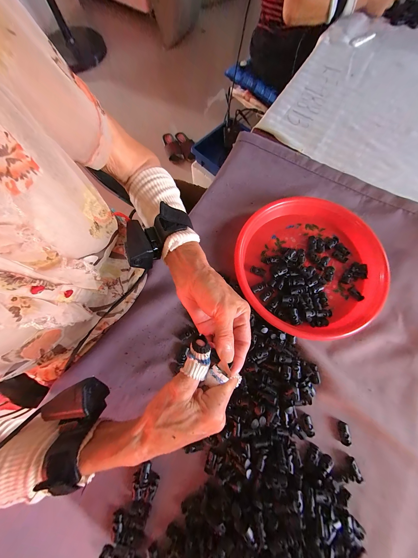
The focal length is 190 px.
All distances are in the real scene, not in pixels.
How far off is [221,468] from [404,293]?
0.414m

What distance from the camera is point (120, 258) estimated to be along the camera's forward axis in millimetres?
310

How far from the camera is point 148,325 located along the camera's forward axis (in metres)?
0.332

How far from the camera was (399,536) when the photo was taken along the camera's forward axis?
256 millimetres

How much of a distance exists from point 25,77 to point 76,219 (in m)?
0.104

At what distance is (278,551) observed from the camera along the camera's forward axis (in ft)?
0.713

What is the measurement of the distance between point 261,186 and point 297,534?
21.09 inches

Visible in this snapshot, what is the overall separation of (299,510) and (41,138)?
1.578 feet

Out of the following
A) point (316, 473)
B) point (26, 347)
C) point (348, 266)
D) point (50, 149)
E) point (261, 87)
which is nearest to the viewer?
point (50, 149)

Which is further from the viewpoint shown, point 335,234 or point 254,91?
point 254,91

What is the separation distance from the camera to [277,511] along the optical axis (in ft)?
0.773

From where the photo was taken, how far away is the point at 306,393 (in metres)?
0.283

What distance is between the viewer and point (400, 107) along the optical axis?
0.476 metres

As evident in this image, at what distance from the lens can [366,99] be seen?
1.600 feet

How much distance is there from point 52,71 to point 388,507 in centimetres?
61.5

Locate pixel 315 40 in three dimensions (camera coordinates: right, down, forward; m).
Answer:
(0.364, -0.815, 0.654)

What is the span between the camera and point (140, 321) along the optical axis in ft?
1.086

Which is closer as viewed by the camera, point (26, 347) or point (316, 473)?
point (26, 347)

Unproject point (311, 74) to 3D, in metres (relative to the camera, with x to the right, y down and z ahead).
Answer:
(0.275, -0.549, 0.512)

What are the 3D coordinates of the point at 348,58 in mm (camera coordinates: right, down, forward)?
(376, -593, 514)

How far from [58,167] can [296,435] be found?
0.443 metres

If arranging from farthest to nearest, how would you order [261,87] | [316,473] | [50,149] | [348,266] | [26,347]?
[261,87], [348,266], [316,473], [26,347], [50,149]

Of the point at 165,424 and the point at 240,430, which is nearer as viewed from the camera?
the point at 165,424
